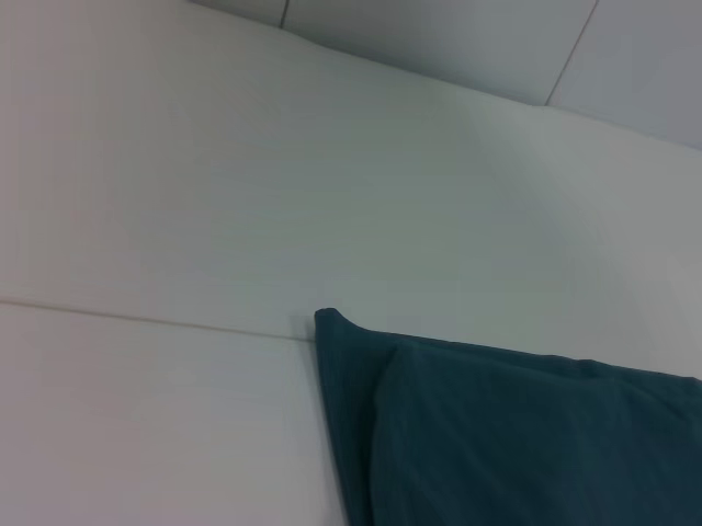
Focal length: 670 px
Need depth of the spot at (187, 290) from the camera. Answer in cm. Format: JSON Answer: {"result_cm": 36.0}
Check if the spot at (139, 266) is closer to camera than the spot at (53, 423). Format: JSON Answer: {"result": false}
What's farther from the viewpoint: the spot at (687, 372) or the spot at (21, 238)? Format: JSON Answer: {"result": "spot at (687, 372)"}
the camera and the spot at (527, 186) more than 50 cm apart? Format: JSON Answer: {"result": true}
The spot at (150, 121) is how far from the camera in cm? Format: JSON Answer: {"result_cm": 51.3}
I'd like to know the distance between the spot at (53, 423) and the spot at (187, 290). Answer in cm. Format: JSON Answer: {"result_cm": 11.0}
